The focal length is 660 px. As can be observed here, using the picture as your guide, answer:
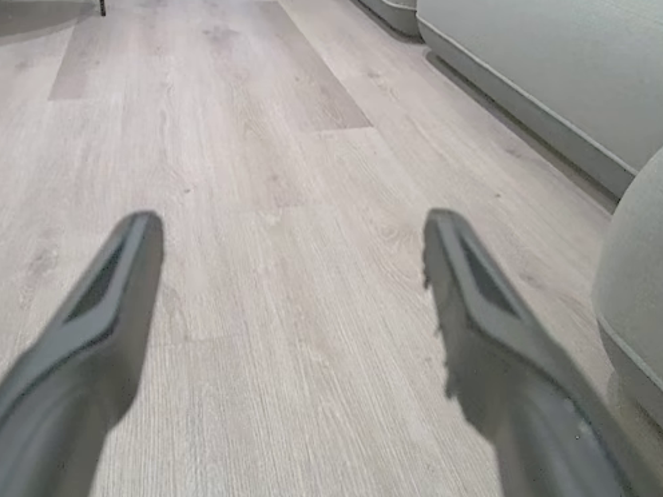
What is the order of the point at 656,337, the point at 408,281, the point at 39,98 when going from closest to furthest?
the point at 656,337 → the point at 408,281 → the point at 39,98

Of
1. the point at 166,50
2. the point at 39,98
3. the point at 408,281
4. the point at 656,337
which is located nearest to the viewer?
the point at 656,337

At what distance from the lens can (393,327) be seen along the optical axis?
0.887 m

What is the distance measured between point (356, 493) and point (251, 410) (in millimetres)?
152

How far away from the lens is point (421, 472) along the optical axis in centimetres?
70.9

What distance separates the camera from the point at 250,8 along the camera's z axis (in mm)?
2241

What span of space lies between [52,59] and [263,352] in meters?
1.313

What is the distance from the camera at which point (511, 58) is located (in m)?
1.315

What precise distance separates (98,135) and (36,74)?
0.471 m

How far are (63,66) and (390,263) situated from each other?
120.1 centimetres

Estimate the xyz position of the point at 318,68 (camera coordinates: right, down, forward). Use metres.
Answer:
(-0.036, -0.483, 1.714)

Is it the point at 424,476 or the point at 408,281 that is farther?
the point at 408,281

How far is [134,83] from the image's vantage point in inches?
63.52

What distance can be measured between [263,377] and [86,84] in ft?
3.622

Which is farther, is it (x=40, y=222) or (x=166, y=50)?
(x=166, y=50)

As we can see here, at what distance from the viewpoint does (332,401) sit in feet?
2.567

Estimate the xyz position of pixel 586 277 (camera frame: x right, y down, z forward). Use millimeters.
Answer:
(368, 39, 979)

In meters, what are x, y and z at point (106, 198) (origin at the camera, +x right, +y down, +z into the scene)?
(-0.397, -0.089, 1.139)

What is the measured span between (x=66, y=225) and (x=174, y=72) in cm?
74.6

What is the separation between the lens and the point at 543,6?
1.198 metres

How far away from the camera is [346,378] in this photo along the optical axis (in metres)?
0.814

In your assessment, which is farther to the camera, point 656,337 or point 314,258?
point 314,258

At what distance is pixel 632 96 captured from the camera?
0.993 meters
